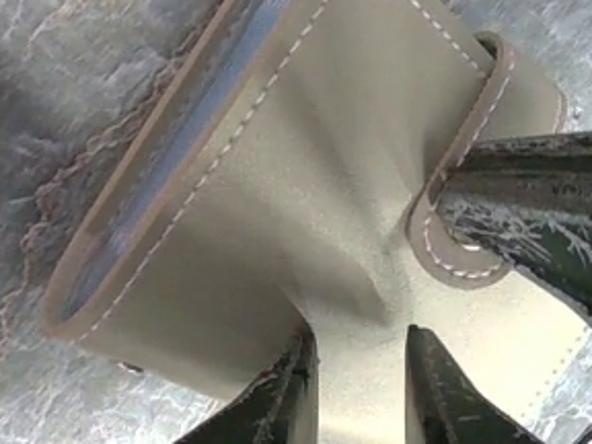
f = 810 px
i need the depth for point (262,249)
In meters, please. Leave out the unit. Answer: 0.134
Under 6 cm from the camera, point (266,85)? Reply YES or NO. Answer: NO
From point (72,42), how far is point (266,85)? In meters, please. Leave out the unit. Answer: 0.029
